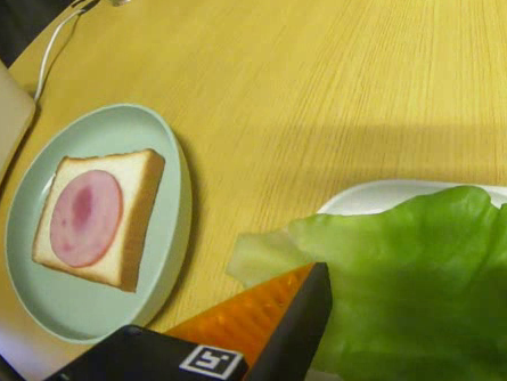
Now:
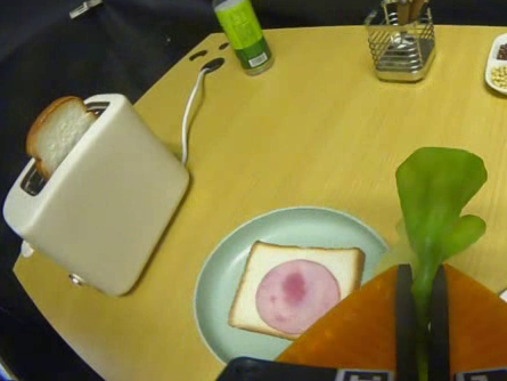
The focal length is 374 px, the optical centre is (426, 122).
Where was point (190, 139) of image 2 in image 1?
[49, 75]
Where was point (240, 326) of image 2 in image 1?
[40, 261]
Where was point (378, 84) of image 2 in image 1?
out of view
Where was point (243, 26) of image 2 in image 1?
out of view
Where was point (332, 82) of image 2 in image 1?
out of view
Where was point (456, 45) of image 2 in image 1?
out of view
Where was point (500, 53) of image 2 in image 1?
out of view
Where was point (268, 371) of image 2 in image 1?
on the gripper
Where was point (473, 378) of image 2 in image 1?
on the gripper
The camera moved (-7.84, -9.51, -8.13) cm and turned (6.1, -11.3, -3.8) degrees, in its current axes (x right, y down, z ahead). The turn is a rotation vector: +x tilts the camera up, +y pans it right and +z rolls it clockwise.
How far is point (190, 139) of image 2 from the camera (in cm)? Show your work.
Same point in image 1: (49, 75)
Lens distortion: too large to triangulate
Estimated depth ≈ 48.2 cm
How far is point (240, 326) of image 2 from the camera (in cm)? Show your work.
Same point in image 1: (40, 261)
Lens distortion: too large to triangulate
Estimated depth ≈ 24.1 cm
